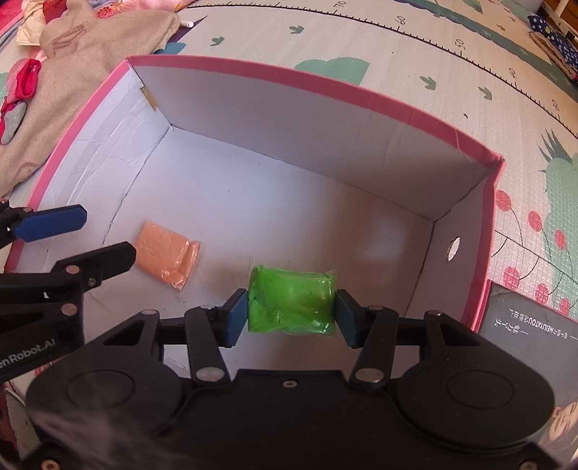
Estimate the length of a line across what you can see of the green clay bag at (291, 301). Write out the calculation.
Physical size ≈ 3.3 cm
Opposite edges: (290, 333), (293, 271)
Size in pixels = √((293 − 290)² + (333 − 271)²) = 62 px
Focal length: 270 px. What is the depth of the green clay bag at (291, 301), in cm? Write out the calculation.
Distance from the camera = focal length × physical size ÷ size in pixels = 270 × 3.3 ÷ 62 = 14.4 cm
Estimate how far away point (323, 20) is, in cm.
30.5
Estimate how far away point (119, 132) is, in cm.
19.3
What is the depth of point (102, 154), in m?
0.186
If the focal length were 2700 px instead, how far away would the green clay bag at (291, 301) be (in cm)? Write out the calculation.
Distance from the camera = focal length × physical size ÷ size in pixels = 2700 × 3.3 ÷ 62 = 143.7 cm
